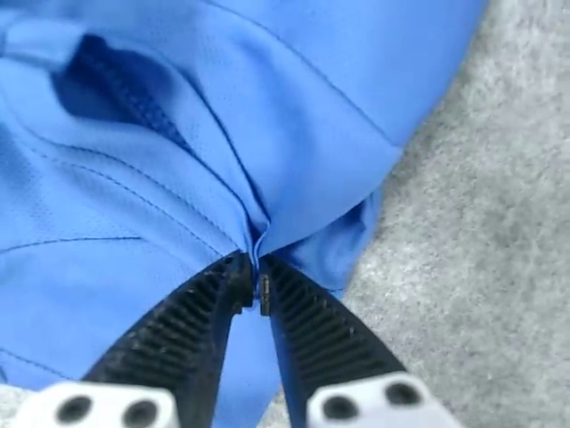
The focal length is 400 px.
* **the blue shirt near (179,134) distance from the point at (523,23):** 0.101 m
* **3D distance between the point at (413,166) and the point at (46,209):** 0.118 m
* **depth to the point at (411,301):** 0.144 m
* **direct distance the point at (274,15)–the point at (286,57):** 0.011 m
